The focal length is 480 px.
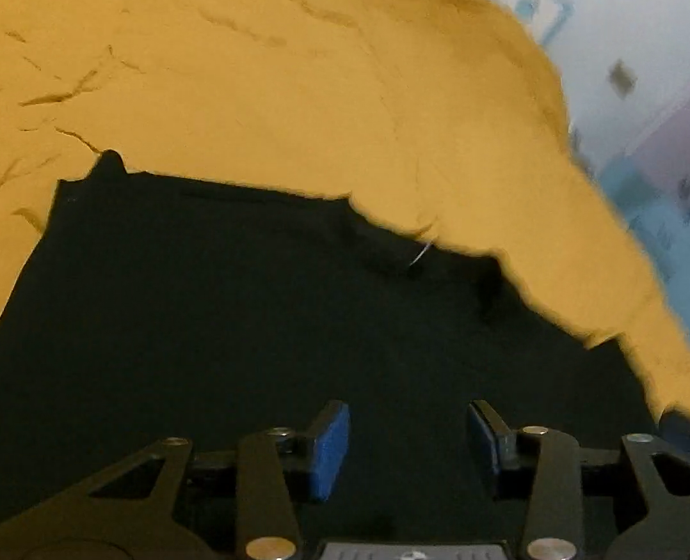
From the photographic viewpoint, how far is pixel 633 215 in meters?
2.06

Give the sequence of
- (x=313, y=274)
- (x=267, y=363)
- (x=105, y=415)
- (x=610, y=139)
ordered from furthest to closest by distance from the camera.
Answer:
(x=610, y=139) → (x=313, y=274) → (x=267, y=363) → (x=105, y=415)

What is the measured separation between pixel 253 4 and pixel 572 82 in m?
1.84

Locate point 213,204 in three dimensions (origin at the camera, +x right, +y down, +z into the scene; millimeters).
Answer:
(-85, -48, 294)

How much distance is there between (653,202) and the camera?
196.8 centimetres

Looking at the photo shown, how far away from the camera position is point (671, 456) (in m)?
0.07

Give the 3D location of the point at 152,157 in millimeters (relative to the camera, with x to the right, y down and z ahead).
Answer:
(-139, -87, 313)

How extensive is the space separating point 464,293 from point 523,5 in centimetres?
189.3

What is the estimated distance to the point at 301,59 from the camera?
1.963 feet

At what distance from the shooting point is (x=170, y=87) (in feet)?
1.24

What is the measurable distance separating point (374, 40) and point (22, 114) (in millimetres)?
824

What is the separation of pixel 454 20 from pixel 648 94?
50.15 inches

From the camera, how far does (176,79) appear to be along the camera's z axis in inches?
15.32

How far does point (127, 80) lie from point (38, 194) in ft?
0.52

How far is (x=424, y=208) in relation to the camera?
499 millimetres

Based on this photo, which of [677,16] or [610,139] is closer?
[677,16]

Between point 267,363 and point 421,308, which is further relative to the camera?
point 421,308

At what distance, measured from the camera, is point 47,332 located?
0.18 meters

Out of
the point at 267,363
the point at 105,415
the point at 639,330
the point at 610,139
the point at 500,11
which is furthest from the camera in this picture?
the point at 610,139

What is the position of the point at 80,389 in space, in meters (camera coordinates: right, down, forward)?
(-0.111, 0.043, 0.171)

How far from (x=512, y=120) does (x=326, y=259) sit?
100.6 cm

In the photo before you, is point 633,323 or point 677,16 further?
point 677,16

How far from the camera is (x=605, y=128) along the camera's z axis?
6.908 feet
